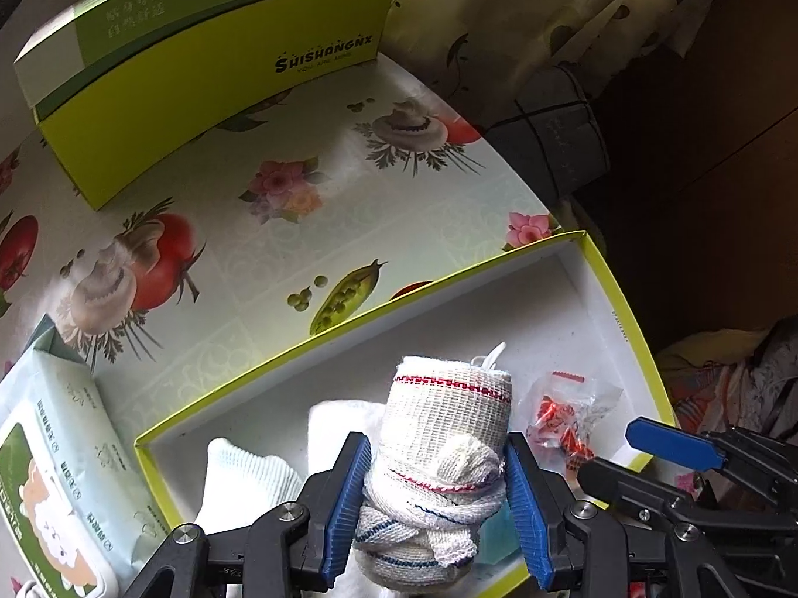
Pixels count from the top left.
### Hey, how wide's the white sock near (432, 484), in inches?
Around 1.5 inches across.

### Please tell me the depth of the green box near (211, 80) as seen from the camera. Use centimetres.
I'd say 15.4 centimetres.

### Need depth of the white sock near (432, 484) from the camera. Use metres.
About 0.094 metres from the camera.

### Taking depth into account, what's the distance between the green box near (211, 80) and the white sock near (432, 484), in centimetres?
~26.9 centimetres

